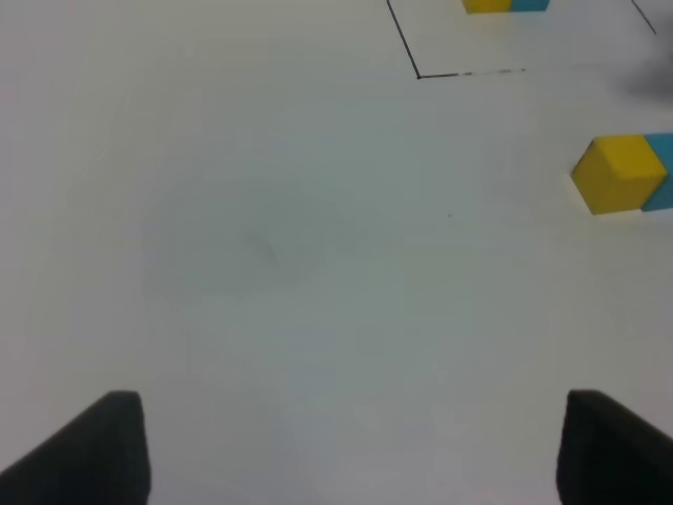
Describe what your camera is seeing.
My two dark gripper fingers are over a pale, mostly empty surface, with yellow and blue blocks toward the upper right and thin black lines drawn near the top.
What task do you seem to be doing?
Probably picking up or arranging blocks
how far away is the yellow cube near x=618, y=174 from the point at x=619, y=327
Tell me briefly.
Somewhere around 10.4 cm.
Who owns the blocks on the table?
I can't tell from the photo who owns them.
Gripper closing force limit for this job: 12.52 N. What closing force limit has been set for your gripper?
12.52 N
